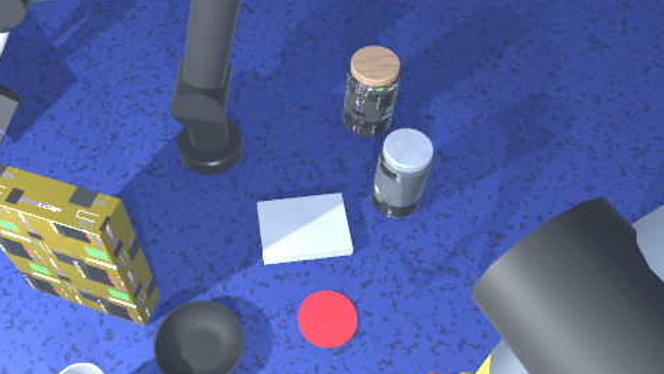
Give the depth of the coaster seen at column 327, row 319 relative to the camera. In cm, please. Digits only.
93.0

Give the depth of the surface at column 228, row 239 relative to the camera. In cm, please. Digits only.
99.5

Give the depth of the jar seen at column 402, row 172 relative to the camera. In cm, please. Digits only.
93.0

